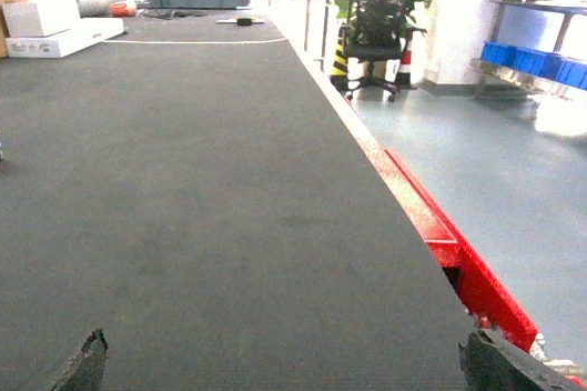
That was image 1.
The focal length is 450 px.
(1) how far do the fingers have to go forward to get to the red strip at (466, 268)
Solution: roughly 23.1 centimetres
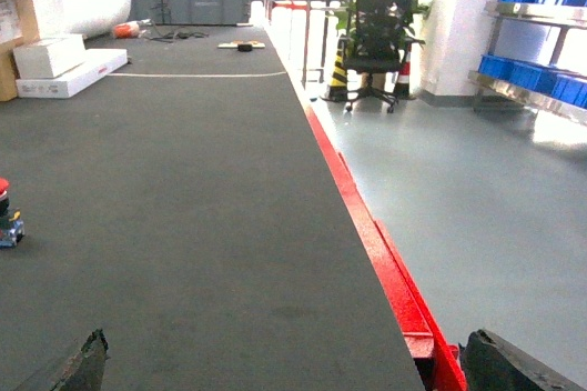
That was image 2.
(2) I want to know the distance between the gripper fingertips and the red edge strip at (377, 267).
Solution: roughly 44.2 centimetres
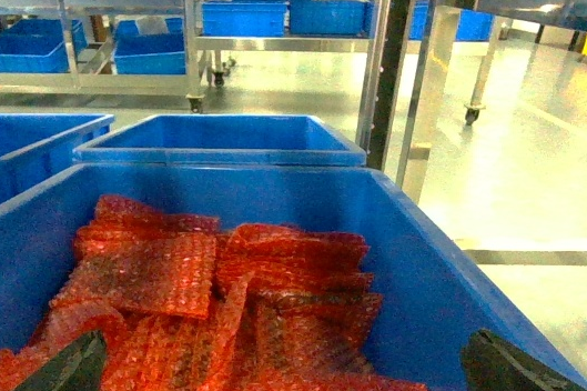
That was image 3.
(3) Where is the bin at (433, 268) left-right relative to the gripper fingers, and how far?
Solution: right 11.7 centimetres
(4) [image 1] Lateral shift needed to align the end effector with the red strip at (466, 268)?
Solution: right 17.3 centimetres
